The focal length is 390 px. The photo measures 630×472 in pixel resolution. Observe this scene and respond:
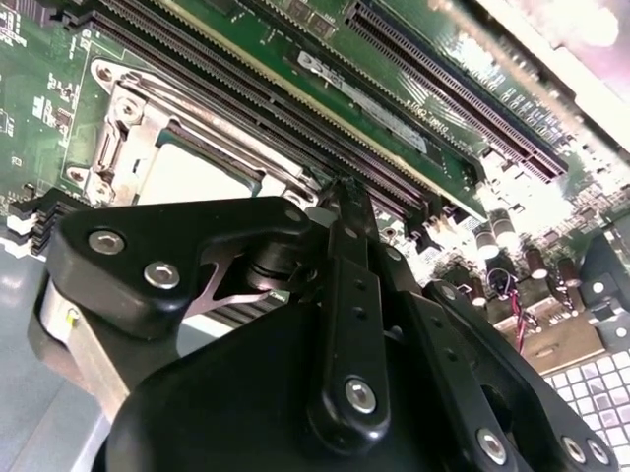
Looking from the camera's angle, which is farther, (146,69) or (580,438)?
(146,69)

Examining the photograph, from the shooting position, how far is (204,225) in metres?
0.094

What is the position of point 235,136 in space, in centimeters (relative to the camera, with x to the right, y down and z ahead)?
(-2.9, -3.6, 14.6)

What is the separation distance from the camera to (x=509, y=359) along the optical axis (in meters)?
0.098

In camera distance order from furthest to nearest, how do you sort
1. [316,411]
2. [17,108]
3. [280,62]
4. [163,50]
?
[17,108] → [163,50] → [280,62] → [316,411]

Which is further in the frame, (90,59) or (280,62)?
(90,59)

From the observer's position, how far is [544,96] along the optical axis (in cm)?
12.4

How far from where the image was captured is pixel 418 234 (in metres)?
0.153

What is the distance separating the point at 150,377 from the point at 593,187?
161 millimetres

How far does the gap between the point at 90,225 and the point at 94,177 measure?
10.3 centimetres

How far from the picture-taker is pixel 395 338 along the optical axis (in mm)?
94

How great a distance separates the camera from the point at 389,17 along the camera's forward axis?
0.108m

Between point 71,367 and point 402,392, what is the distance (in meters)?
0.070

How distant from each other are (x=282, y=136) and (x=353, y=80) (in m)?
0.035

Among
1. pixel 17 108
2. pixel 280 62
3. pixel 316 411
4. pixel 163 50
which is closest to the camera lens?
pixel 316 411

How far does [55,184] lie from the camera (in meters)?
0.179

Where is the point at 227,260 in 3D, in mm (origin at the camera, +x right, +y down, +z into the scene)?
(-22, 7, 100)

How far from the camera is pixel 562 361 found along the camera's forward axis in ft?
0.541

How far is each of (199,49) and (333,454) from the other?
119 millimetres

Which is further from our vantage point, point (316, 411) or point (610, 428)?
point (610, 428)

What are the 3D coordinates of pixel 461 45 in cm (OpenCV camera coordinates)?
(4.4, -5.7, 11.7)

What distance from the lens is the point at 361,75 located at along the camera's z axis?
0.126m

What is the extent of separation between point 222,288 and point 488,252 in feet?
0.369
